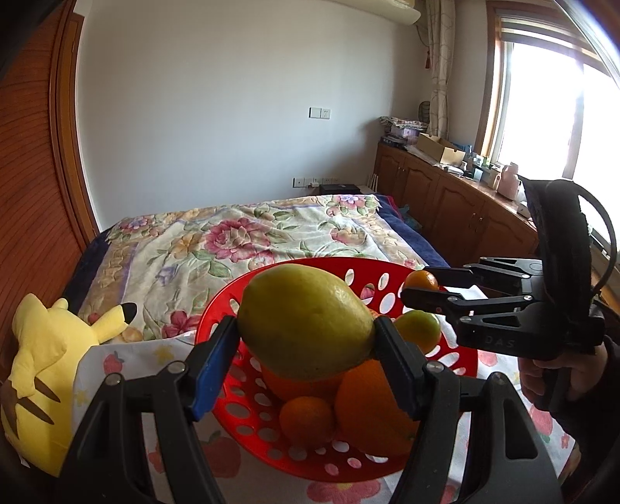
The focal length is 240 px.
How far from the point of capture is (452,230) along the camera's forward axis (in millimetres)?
1361

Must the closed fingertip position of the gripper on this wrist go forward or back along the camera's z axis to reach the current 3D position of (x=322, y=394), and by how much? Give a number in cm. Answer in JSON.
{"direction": "forward", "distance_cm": 3.8}

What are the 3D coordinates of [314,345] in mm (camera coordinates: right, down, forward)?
(3, 36, 93)

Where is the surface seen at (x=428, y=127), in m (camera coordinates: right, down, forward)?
(1.006, -1.070, 1.577)

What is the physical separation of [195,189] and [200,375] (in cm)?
192.7

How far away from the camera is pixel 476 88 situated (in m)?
1.12

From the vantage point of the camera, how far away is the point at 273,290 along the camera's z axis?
10.1 cm

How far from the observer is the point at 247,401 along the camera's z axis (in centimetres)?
16.9

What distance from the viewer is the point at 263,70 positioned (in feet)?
4.25

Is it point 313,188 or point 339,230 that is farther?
point 313,188

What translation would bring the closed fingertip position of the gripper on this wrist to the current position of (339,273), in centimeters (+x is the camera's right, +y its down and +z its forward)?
(3.8, -1.4, 15.3)

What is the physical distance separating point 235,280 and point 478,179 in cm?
175.4

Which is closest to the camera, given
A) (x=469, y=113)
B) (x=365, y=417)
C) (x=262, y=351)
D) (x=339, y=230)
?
(x=262, y=351)

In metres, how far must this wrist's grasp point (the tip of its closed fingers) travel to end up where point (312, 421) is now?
0.08

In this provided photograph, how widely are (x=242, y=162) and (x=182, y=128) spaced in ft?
1.81

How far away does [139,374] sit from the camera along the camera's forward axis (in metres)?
0.21

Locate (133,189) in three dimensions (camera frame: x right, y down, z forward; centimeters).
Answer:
(-139.4, -54.0, 148.0)

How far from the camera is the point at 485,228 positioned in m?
1.10

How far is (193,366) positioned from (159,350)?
23.2 cm

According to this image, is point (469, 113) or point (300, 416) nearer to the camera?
point (300, 416)

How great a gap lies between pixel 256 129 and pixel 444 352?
180.8 centimetres

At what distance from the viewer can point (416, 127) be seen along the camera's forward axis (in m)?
1.59

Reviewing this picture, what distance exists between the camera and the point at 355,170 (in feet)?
6.70

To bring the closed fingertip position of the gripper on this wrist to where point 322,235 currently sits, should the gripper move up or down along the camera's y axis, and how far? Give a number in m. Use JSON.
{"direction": "up", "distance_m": 0.126}

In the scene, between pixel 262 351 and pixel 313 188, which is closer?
pixel 262 351

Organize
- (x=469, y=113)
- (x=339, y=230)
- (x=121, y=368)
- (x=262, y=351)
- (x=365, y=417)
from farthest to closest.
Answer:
(x=469, y=113) > (x=339, y=230) > (x=121, y=368) > (x=365, y=417) > (x=262, y=351)

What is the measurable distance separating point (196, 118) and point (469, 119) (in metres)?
2.06
